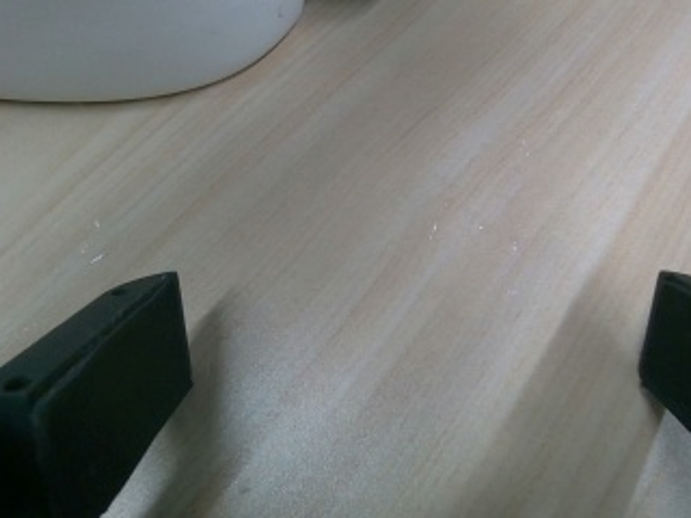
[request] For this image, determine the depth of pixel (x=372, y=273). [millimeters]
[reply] 106 millimeters
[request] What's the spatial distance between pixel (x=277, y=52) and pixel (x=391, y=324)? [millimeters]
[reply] 91 millimeters
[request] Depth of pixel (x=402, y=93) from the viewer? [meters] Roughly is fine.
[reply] 0.13 meters
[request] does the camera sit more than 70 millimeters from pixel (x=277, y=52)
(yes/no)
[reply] yes
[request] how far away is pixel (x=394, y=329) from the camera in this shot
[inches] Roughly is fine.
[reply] 4 inches
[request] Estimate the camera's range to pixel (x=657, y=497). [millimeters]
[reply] 83 millimeters
